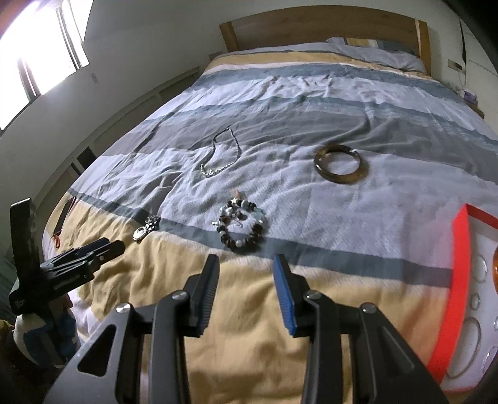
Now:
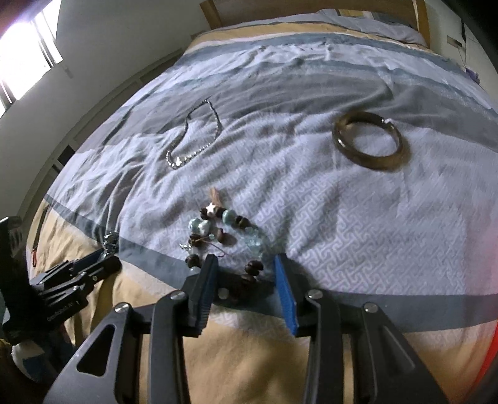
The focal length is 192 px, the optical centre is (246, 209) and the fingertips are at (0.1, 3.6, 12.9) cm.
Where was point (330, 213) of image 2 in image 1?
[304, 204]
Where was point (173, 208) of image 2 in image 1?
[208, 201]
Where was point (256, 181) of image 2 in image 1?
[262, 187]
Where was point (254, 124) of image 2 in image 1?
[263, 151]
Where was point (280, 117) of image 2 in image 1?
[281, 148]
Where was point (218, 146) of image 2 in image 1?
[239, 165]
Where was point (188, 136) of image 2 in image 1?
[216, 155]
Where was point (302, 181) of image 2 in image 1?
[290, 188]
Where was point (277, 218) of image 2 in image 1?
[273, 206]
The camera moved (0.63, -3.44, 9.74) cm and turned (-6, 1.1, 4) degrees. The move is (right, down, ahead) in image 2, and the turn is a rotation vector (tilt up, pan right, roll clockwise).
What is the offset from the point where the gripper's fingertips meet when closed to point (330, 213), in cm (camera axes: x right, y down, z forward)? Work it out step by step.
In image 1: (304, 204)
Lens distortion: small
Corrected for the turn = (304, 204) rotated by (6, -1.1, -4) degrees = (299, 180)
Disparity in y = 180 − 213 = -33 px
Pixels from centre = 180 − 209 = -29 px
Depth = (focal length × move down − pixels from centre × move ahead) / disparity = (192 × (-3.44) − (-29) × 9.74) / (-33) = (-660.48 − (-282.46)) / (-33) = -378.02 / (-33) = 11.5 cm
Right of the camera ≈ 5.4 cm
Down from the camera ≈ 0.3 cm
Offset = (right, down, depth) − fingertips = (5.4, 0.3, 11.5) − (0.1, 3.6, 12.9) = (5.3, -3.3, -1.4) cm
Between the fingers? no
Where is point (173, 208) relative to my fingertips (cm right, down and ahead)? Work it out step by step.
In image 1: (208, 201)
Lens distortion: too large to triangulate
Estimated depth ≈ 16.6 cm
Right of the camera ≈ -6.7 cm
Down from the camera ≈ -0.1 cm
Offset = (right, down, depth) − fingertips = (-6.7, -0.1, 16.6) − (0.1, 3.6, 12.9) = (-6.8, -3.7, 3.7) cm
Between the fingers? no
